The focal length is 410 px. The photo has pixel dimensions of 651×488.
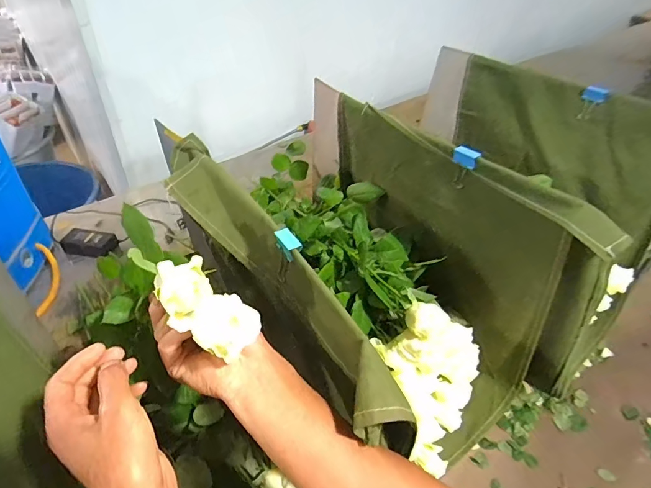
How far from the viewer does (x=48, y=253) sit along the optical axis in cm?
87.7

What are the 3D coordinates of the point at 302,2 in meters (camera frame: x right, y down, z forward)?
(-0.078, -0.799, 1.364)

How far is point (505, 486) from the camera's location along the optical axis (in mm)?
1294

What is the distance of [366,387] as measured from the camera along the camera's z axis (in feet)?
1.040

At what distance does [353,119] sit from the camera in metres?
0.700

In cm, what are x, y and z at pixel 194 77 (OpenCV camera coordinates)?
(-41.9, -53.1, 128.7)

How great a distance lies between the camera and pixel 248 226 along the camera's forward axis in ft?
1.538

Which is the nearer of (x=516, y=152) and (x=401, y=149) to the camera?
(x=401, y=149)

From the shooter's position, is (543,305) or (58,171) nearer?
(543,305)

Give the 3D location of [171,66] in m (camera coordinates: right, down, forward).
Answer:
(-0.478, -0.550, 1.244)

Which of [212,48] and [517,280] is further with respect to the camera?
[212,48]

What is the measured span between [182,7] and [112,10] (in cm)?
19.4

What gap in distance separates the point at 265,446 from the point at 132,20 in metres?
1.249

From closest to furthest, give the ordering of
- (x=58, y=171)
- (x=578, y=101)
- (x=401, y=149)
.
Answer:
(x=401, y=149), (x=578, y=101), (x=58, y=171)

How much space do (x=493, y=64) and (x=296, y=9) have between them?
75.1 centimetres

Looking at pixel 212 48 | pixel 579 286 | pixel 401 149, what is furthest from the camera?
pixel 212 48

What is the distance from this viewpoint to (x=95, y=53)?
3.236 ft

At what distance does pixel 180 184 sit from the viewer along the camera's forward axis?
51.3cm

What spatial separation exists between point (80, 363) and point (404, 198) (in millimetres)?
523

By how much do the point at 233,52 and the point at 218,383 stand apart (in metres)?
1.204

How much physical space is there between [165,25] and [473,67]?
872 mm

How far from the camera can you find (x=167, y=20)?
46.49 inches

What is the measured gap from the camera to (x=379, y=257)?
2.228 feet
